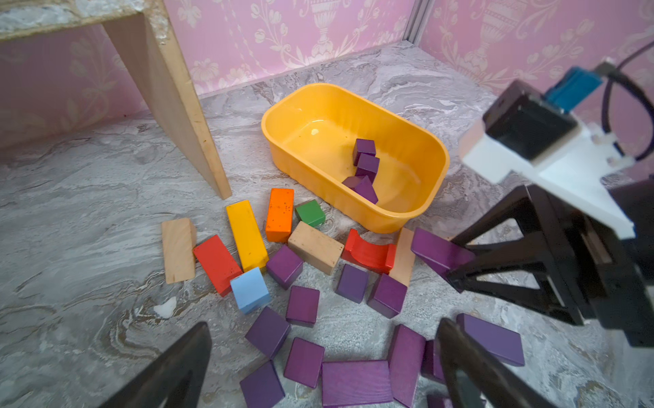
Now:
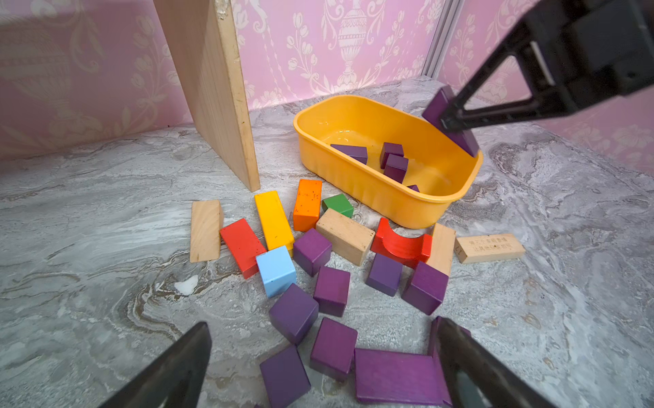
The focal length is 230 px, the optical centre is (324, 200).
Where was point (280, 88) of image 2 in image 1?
[247, 64]
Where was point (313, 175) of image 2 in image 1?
[285, 176]
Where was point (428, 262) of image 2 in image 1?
[390, 274]
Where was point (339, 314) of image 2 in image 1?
[311, 325]
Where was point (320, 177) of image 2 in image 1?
[293, 179]
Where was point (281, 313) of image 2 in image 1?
[257, 336]
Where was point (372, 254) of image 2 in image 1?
[342, 261]
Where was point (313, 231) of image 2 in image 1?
[285, 247]
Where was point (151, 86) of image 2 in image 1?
[95, 73]
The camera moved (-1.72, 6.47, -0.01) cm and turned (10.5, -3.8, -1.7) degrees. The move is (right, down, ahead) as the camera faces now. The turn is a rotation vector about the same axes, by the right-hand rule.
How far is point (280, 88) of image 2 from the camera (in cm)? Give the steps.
Match in image 1: (247, 64)
Lens distortion: small, but non-square pixels can throw off triangulation
Depth ≈ 52.4 cm
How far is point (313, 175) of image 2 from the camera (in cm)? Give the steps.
Match in image 1: (285, 176)
Lens distortion: small
Without the rotation = (285, 176) rotated by (-10.5, 3.8, 1.7) degrees = (301, 217)
Parallax in y = 217 - 175 = 42 px
Pixels from centre = 217 - 200 = 17 px
Depth = (focal length × move down - pixels from centre × move ahead) / parallax = (230 × 6.47 - 17 × (-0.01)) / 42 = (1488.1 - (-0.17)) / 42 = 1488.27 / 42 = 35.4 cm
